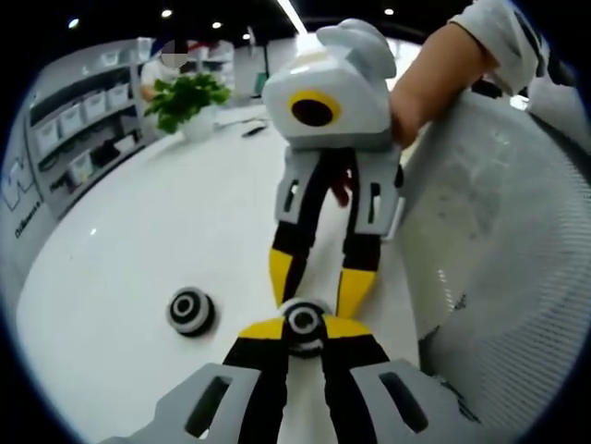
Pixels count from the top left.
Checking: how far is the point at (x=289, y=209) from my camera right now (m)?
around 0.149 m
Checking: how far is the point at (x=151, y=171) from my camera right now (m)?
around 0.452 m
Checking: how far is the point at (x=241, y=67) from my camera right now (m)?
around 2.884 m
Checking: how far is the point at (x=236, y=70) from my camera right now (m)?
around 2.921 m
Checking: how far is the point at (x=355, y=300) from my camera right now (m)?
around 0.116 m
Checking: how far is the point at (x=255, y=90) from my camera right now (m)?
around 1.588 m
